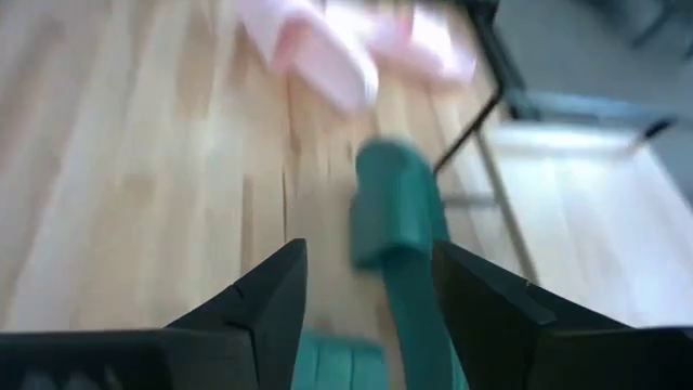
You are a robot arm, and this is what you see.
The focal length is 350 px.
1. What's the range from the camera to point 513,332? (in cm) Digits only.
6.7
2. Is point 174,41 located more distant from the camera compared to point 538,369?
Yes.
3. Is point 128,181 nearer the camera than point 531,372, or is it the reverse?
point 531,372
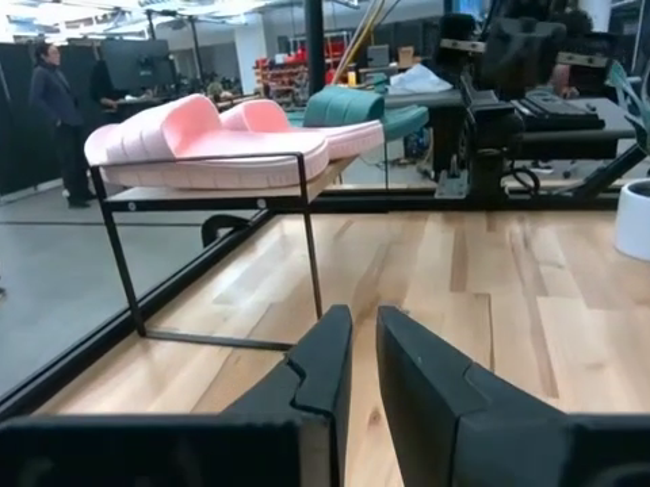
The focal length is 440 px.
4. What's the range from the camera to point 119,323? (in cm) Digits only.
41.6
5. Is point 187,311 located more distant from the camera compared to point 37,387?
Yes.
6. Is point 581,388 nearer the camera than point 454,379, or is it the reverse?
point 454,379
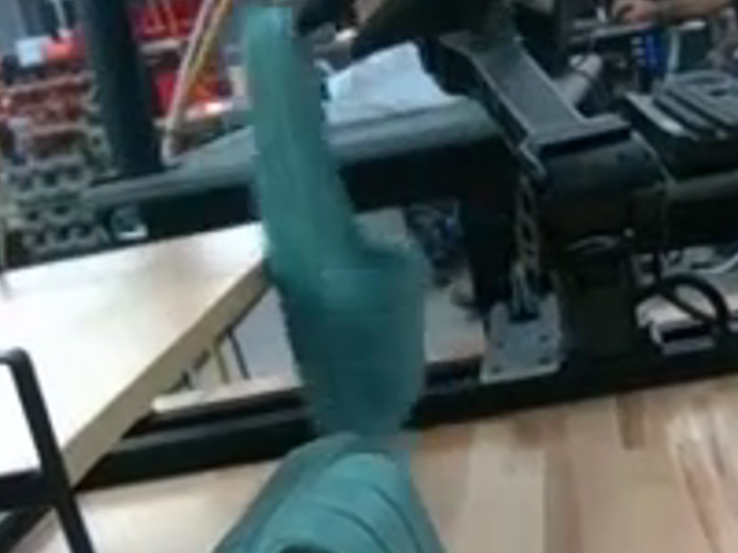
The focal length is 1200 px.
7. What's the range from the camera to point 536,274? (in cm) Digits only.
74.2
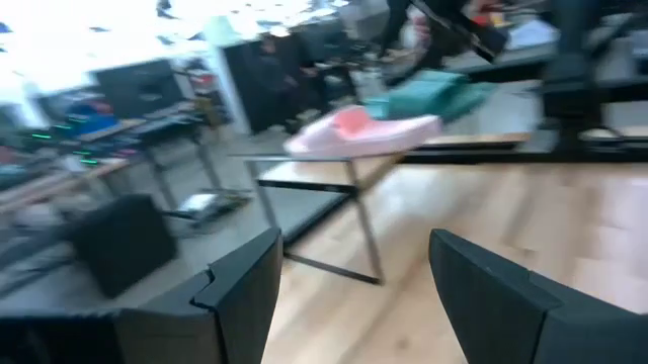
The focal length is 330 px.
8. What's the range from the camera to point 565,83? (in cm) Digits only.
54.4
